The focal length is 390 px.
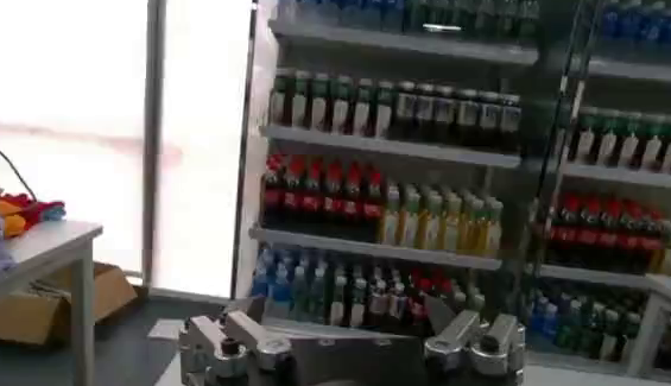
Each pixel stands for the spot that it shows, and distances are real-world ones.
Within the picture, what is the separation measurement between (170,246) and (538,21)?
1.921 meters

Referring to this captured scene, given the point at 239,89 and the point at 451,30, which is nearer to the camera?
the point at 451,30

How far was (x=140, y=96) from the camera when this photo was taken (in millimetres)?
1952

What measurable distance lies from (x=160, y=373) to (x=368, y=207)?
43.45 inches

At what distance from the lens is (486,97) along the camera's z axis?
53.47 inches

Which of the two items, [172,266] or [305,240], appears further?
[172,266]

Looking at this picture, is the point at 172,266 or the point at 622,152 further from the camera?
the point at 172,266

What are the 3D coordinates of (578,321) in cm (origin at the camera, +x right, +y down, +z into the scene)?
(86.1, 45.5, 138.7)

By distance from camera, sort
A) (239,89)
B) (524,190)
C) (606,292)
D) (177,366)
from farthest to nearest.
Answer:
(239,89) → (606,292) → (524,190) → (177,366)

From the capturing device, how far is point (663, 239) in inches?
53.86

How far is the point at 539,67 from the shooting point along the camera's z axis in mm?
1311

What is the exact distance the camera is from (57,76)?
1940 mm

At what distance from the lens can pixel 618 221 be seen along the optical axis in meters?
1.359

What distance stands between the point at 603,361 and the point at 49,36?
278.7cm

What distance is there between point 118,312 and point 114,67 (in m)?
1.240

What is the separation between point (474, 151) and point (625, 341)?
874mm

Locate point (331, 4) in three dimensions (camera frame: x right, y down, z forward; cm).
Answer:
(-1.3, -63.4, 133.8)

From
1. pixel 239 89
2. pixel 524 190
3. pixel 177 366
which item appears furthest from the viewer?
pixel 239 89

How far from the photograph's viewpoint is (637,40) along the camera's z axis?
1.334 metres

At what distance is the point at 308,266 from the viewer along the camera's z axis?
4.781ft

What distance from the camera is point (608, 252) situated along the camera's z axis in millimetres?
1389

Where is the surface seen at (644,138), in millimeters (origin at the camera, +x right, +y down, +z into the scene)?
(1043, -184, 1352)

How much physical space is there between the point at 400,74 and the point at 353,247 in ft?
2.373
